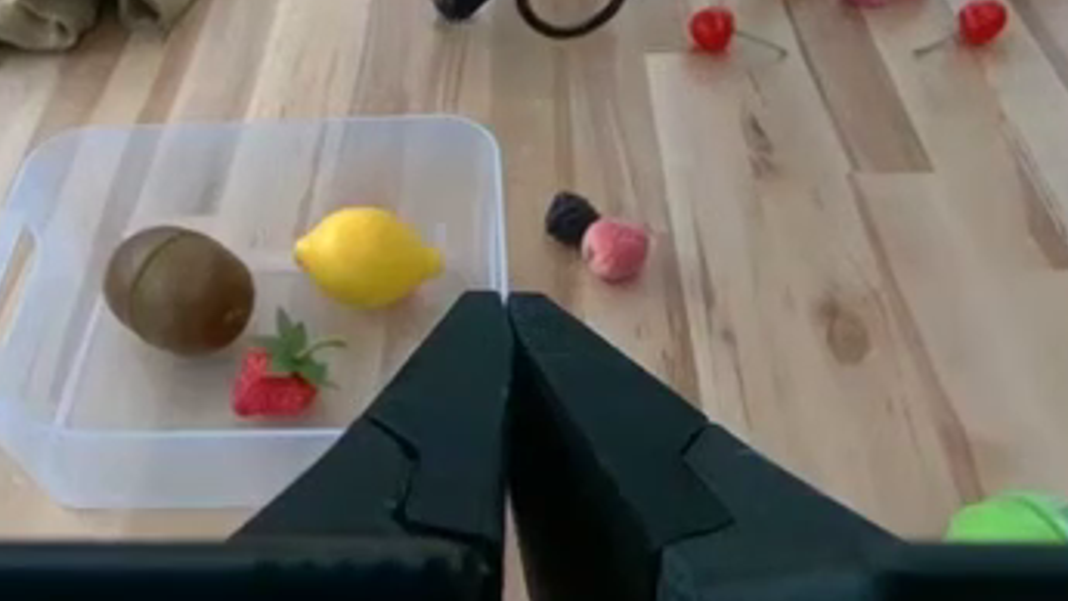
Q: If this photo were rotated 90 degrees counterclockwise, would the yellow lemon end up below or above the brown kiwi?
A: above
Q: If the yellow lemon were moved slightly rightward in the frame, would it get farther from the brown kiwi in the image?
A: yes
